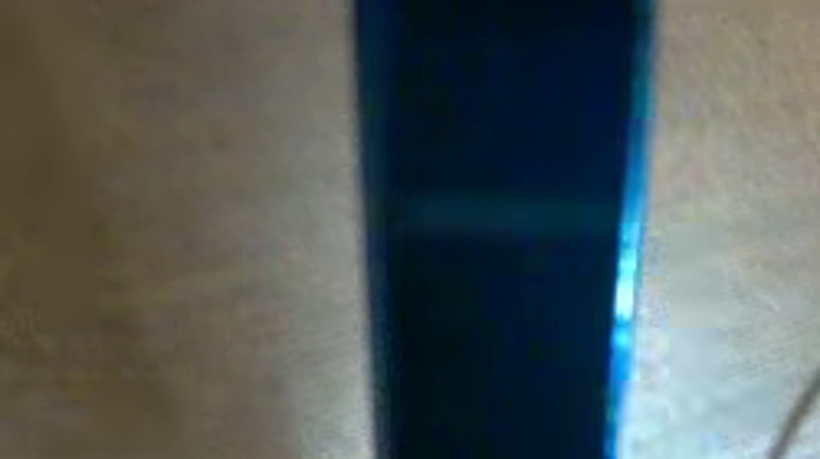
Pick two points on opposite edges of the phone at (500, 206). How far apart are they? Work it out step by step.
True size ≈ 1.3 cm
Opposite edges: (366, 203), (635, 210)
Apparent size = √((635 − 366)² + (210 − 203)²) = 269 px
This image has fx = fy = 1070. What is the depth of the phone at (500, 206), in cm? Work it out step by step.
Depth = focal length × true size / apparent size = 1070 × 1.3 / 269 = 5.2 cm
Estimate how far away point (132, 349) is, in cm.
14.3
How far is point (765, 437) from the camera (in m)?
0.247
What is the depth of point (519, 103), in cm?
4.9
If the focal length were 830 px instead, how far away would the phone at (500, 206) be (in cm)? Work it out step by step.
Depth = focal length × true size / apparent size = 830 × 1.3 / 269 = 4.0 cm
